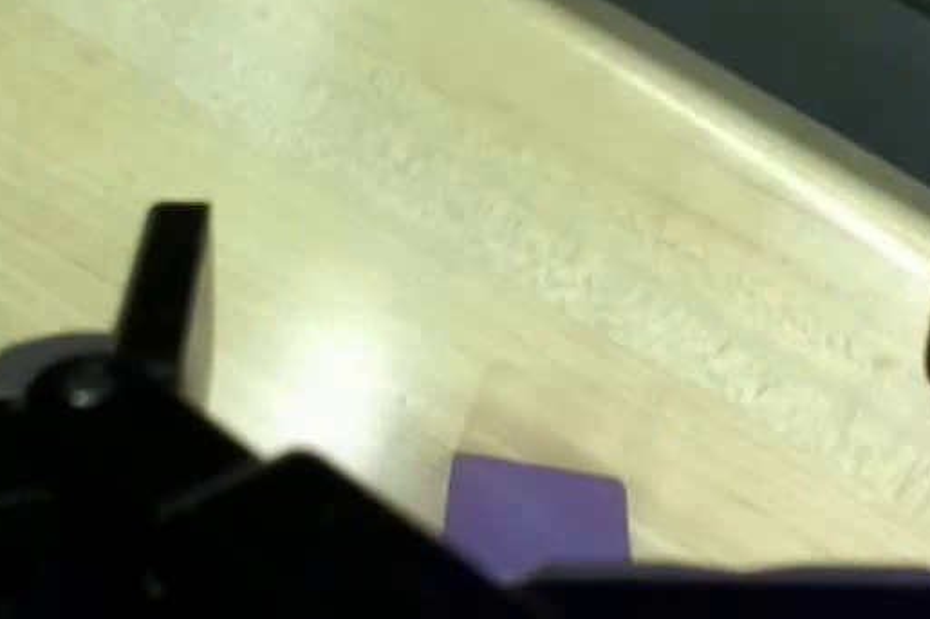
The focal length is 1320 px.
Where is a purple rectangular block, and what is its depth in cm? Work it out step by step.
Position in the image: (539, 517)
Endpoints: (444, 513), (627, 536)
Size in pixels = sqrt((627 - 444)**2 + (536 - 513)**2) = 184 px
Actual size ~ 3.9 cm
Distance from the camera = focal length * actual size / size in pixels = 1320 * 3.9 / 184 = 28.0 cm
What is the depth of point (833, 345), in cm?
27.0
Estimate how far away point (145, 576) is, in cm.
9.7
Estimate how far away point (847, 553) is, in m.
0.28
